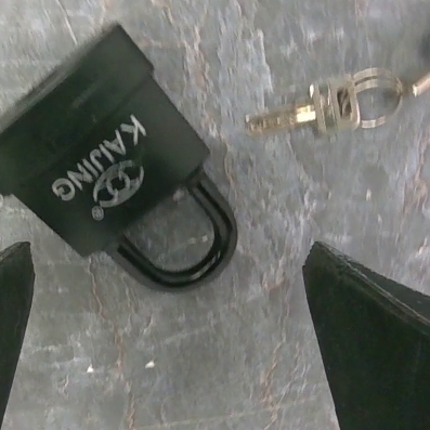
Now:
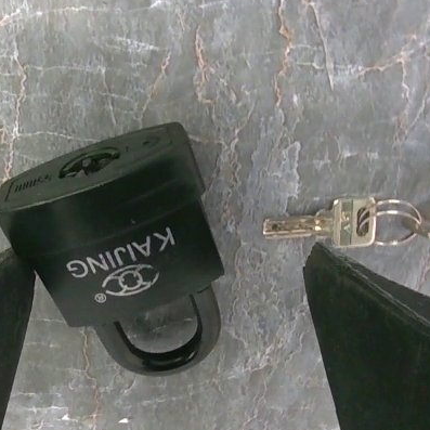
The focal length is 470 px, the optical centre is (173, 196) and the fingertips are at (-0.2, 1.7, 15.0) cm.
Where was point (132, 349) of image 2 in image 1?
[145, 272]
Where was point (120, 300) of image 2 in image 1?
[117, 213]
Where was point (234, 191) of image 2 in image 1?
[208, 93]
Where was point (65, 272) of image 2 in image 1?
[54, 198]
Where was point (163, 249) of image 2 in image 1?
[136, 142]
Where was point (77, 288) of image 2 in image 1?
[71, 211]
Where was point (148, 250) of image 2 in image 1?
[123, 146]
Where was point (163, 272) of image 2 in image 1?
[146, 165]
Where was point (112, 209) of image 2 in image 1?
[69, 110]
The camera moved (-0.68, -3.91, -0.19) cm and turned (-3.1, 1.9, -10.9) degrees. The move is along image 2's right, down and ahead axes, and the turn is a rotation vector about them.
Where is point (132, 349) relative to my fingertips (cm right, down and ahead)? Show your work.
Match in image 1: (145, 272)
Lens distortion: small
Corrected for the turn = (145, 272) rotated by (3.1, -1.9, 10.9) degrees = (118, 238)
Disparity in y = 238 − 349 = -111 px
Pixels from centre = 238 − 196 = 42 px
Depth = (focal length × move down − pixels from centre × move ahead) / disparity = (470 × (-3.91) − 42 × (-0.19)) / (-111) = (-1837.7 − (-7.98)) / (-111) = -1829.72 / (-111) = 16.5 cm
Right of the camera = (x − centre x) × depth / focal length = (132 − 173) × 16.5 / 470 = -1.4 cm
Down from the camera = (y − centre y) × depth / focal length = (349 − 196) × 16.5 / 470 = 5.4 cm
From the fingertips = (right, down, depth) − fingertips = (-1.4, 5.4, 16.5) − (-0.2, 1.7, 15.0) = (-1.2, 3.7, 1.5) cm
Would closing now pinch that exact spot? no
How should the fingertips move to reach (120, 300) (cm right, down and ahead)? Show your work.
Match in image 1: (117, 213)
Lens distortion: small
Corrected for the turn = (117, 213) rotated by (3.1, -1.9, 10.9) degrees = (101, 175)
Disparity in y = 175 − 300 = -125 px
Pixels from centre = 175 − 196 = -21 px
Depth = (focal length × move down − pixels from centre × move ahead) / disparity = (470 × (-3.91) − (-21) × (-0.19)) / (-125) = (-1837.7 − 3.99) / (-125) = -1841.69 / (-125) = 14.7 cm
Right of the camera = (x − centre x) × depth / focal length = (120 − 173) × 14.7 / 470 = -1.7 cm
Down from the camera = (y − centre y) × depth / focal length = (300 − 196) × 14.7 / 470 = 3.3 cm
From the fingertips = (right, down, depth) − fingertips = (-1.7, 3.3, 14.7) − (-0.2, 1.7, 15.0) = (-1.5, 1.6, -0.3) cm
Would closing now pinch that exact spot? yes
